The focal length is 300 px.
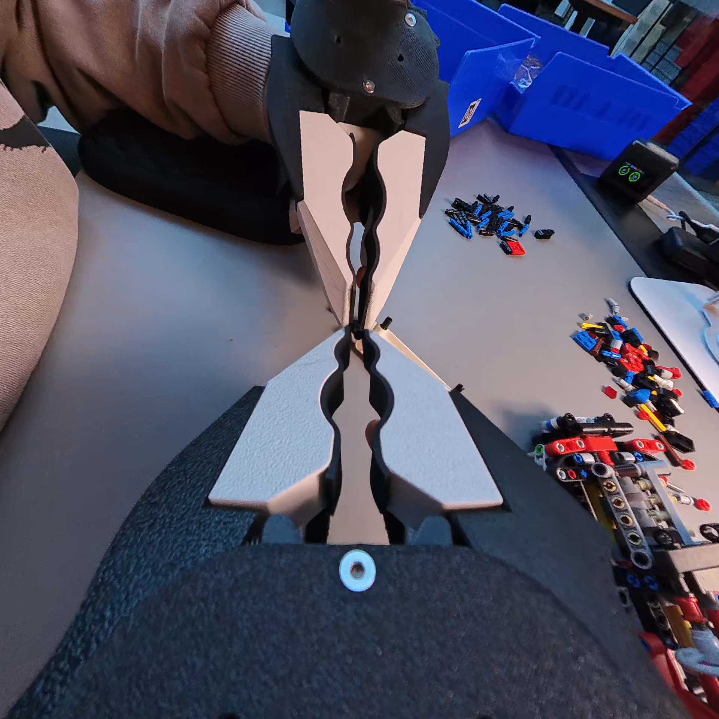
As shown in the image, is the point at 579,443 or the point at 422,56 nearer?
the point at 422,56

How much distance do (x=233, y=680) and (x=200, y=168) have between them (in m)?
0.287

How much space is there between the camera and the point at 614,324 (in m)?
0.296

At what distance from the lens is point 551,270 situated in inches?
12.59

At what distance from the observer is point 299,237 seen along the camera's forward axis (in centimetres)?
23.9

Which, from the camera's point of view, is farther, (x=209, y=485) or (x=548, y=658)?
(x=209, y=485)

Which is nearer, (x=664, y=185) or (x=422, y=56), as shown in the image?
(x=422, y=56)

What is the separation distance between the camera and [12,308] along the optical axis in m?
0.143

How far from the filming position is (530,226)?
35.9 centimetres

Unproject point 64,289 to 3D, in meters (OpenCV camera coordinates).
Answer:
(-0.168, -0.040, 0.172)

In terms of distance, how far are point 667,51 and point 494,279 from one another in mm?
5774

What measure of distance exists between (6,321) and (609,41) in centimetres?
431.8

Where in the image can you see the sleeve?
[136,66]

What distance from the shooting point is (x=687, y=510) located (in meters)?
0.209

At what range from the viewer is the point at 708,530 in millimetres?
148

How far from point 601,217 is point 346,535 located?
20.79 inches

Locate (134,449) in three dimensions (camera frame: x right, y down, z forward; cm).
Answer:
(-10.8, 4.3, 14.5)

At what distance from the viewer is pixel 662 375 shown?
271 millimetres
